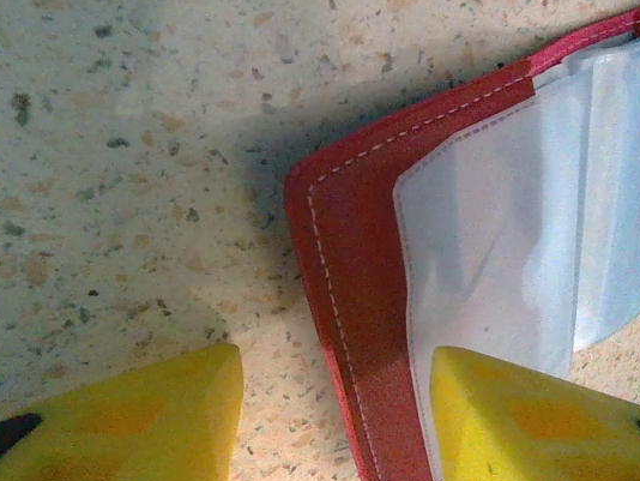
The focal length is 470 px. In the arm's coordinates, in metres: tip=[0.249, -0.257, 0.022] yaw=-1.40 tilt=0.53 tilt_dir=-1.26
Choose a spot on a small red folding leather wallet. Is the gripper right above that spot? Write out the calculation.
Small red folding leather wallet: at (506, 220)
Where the gripper would land: (328, 361)
Error right in the picture ≈ 0.044 m
Error up in the picture ≈ 0.022 m
Picture right, in the arm's axes = (cos(yaw), sin(yaw)) = (cos(-1.40), sin(-1.40)) = (0.170, -0.985)
Picture up, in the arm's axes = (-sin(yaw), cos(yaw)) = (0.985, 0.170)
Move = error right × picture right + error up × picture up = 0.044 × (0.170, -0.985) + 0.022 × (0.985, 0.170) = (0.029, -0.040) m
Target = tip + move = (0.249, -0.257) + (0.029, -0.040) = (0.278, -0.297) m
Length of the move = √(0.029² + (-0.040)²) = 0.049 m
Lined up (within 0.02 m)? 0.049 ≥ 0.02, so no
